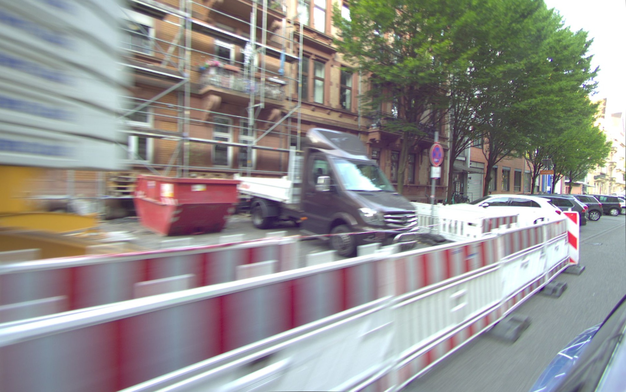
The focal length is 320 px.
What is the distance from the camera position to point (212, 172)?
12.1 metres

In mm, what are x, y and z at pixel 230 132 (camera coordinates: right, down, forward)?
(-3320, -2439, 13748)

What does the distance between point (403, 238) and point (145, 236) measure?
6158mm

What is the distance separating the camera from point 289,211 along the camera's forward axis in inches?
376

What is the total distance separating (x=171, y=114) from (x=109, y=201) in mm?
3702

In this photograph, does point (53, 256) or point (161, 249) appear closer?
point (53, 256)

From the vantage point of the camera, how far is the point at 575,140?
2437 cm

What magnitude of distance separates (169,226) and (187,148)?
5.17 metres

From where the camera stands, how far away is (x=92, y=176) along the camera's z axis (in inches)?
415

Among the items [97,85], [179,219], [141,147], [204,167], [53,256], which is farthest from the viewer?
[141,147]

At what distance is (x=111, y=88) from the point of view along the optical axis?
3035 mm

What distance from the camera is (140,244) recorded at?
6.93 m

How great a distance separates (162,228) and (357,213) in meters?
4.98

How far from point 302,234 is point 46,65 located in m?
7.32

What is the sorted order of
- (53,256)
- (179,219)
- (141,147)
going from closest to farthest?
(53,256) < (179,219) < (141,147)

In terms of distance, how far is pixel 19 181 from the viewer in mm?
2302

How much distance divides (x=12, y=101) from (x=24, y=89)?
0.11 metres

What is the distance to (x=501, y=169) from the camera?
3281cm

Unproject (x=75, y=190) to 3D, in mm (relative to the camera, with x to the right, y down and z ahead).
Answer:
(-7365, -62, 10197)

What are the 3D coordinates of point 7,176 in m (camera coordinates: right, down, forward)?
(-2.09, -0.10, 2.25)

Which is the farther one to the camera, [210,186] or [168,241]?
[210,186]

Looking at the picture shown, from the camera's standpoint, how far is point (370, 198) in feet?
22.4

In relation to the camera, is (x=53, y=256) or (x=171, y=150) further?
(x=171, y=150)
